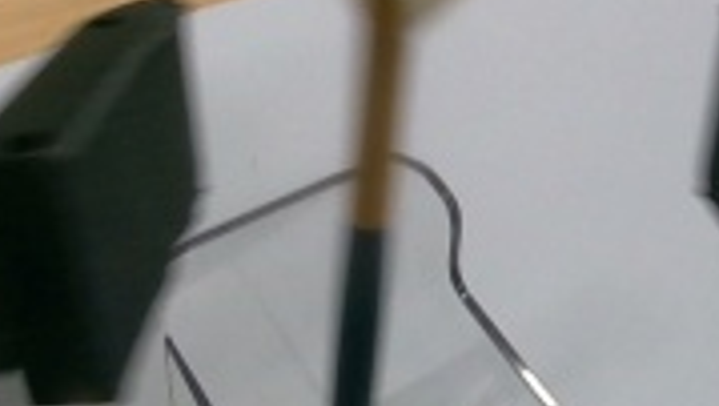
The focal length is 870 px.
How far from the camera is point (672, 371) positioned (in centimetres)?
23.5

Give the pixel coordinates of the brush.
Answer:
[363,327]

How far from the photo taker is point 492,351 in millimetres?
137

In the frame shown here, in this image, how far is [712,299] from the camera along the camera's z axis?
0.250 m

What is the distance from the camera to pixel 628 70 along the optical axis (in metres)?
0.307

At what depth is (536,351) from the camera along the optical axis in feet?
0.771

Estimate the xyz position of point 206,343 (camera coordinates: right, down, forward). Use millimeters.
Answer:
(-26, 24, 154)

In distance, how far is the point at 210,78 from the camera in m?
0.283

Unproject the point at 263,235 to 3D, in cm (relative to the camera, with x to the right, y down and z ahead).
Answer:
(-1.4, 0.5, 13.1)

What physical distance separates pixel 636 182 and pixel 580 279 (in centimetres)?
4.6

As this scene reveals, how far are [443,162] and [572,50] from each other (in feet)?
0.253

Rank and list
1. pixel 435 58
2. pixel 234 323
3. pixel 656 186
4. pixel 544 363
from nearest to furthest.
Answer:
pixel 234 323 < pixel 544 363 < pixel 656 186 < pixel 435 58

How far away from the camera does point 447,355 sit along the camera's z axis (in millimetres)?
148

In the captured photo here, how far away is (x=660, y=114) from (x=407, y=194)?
0.186 metres

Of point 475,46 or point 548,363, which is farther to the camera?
point 475,46

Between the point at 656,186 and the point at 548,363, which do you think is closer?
the point at 548,363

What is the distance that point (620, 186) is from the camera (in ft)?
0.896

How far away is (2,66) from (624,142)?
213 mm
